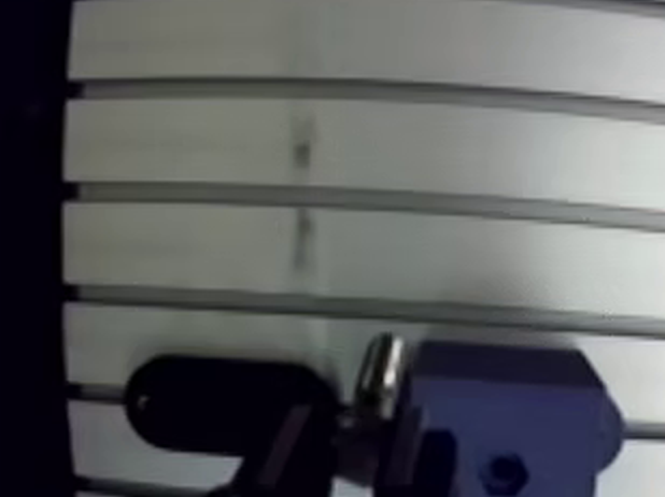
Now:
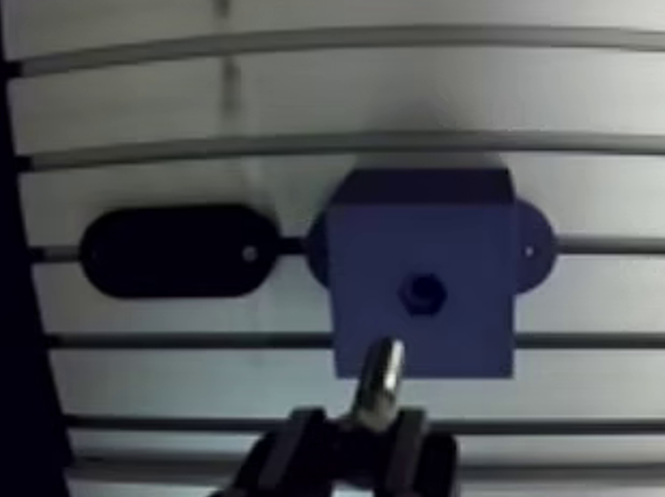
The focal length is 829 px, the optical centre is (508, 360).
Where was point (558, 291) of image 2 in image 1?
[622, 477]
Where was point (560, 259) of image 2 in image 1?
[626, 444]
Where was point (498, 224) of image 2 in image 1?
[585, 409]
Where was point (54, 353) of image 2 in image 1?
[82, 496]
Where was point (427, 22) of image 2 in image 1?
[510, 195]
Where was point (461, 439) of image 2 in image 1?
out of view
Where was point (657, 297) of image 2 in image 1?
out of view
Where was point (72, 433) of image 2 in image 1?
out of view
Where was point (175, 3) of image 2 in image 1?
[251, 146]
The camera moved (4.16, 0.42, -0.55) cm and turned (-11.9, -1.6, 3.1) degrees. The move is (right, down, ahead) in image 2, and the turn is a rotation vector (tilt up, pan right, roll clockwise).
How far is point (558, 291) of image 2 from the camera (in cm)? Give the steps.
Match in image 1: (622, 477)
Lens distortion: small
Without the rotation = (622, 477) rotated by (11.9, 1.6, -3.1) degrees = (646, 297)
Parallax in x = 646 - 558 = 88 px
Pixels from centre = 646 - 508 = 138 px
Depth = (focal length · move right - pixels from centre · move ahead) / parallax = (829 · 4.16 - 138 · (-0.55)) / 88 = (3448.64 - (-75.9)) / 88 = 3524.54 / 88 = 40.1 cm
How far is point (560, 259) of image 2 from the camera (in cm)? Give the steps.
Match in image 1: (626, 444)
Lens distortion: small
Without the rotation = (626, 444) rotated by (11.9, 1.6, -3.1) degrees = (650, 264)
Parallax in x = 650 - 560 = 90 px
Pixels from centre = 650 - 508 = 142 px
Depth = (focal length · move right - pixels from centre · move ahead) / parallax = (829 · 4.16 - 142 · (-0.55)) / 90 = (3448.64 - (-78.1)) / 90 = 3526.74 / 90 = 39.2 cm
